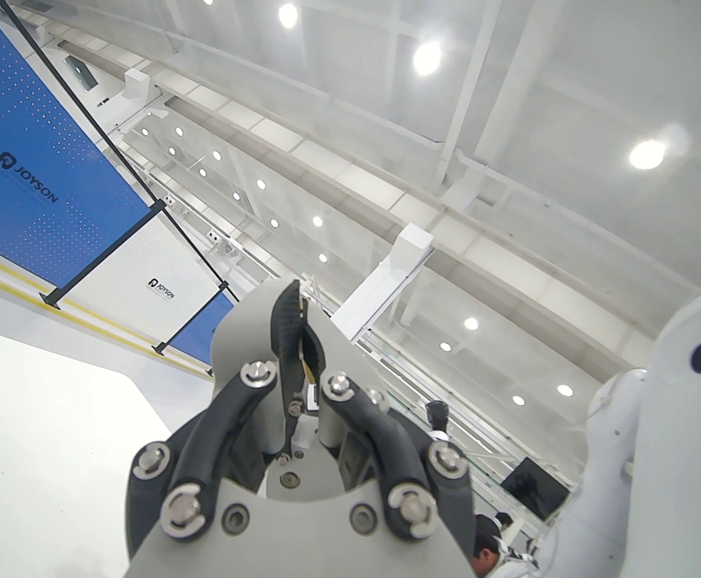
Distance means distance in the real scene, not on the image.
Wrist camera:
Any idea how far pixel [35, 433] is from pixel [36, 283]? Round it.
Around 2.35 metres, point to point.
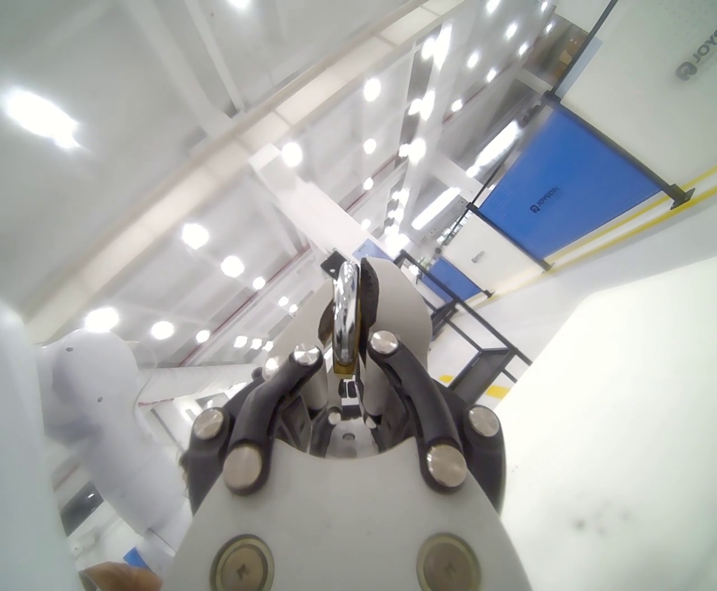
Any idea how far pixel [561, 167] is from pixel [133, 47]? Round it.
Around 3.44 metres, point to point.
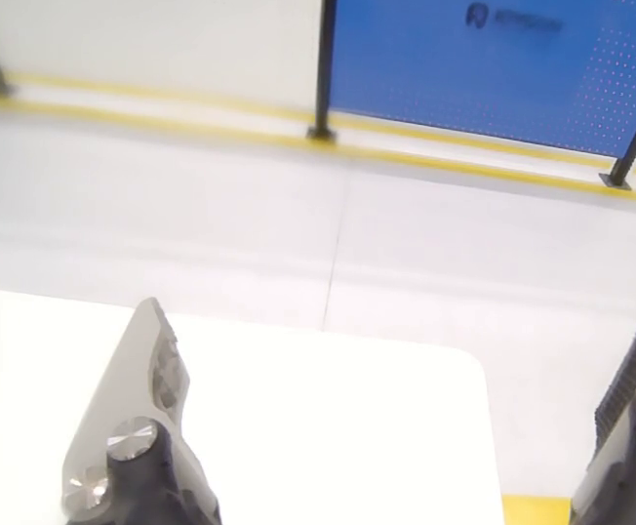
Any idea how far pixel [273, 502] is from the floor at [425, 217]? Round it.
Around 1.45 metres, point to point.
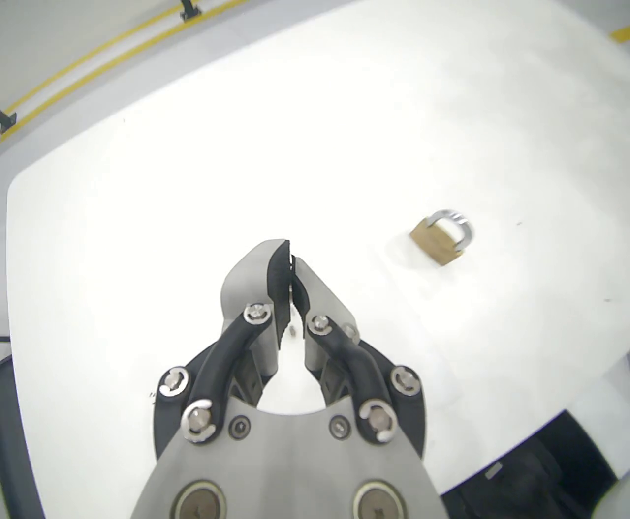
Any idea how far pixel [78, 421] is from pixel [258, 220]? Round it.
Around 0.28 metres, point to point.
